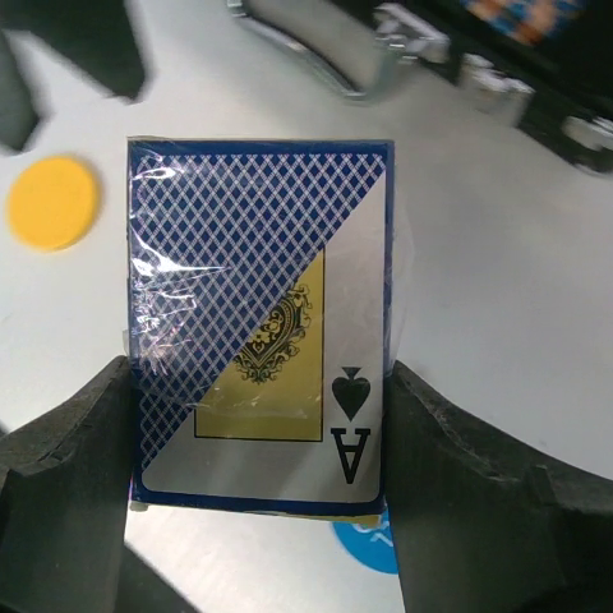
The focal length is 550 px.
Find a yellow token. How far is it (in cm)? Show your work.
Position in the image: (52, 197)
Endpoints: (31, 245), (74, 160)
Apparent span = sqrt((74 - 31)**2 + (245 - 160)**2) = 95 px
Physical span ~ 4.9 cm
Distance from the camera = focal length * physical span / apparent span = 550 * 4.9 / 95 = 28.4 cm
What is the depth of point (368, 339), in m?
0.129
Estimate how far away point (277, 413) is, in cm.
13.0
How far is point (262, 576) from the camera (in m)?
0.226
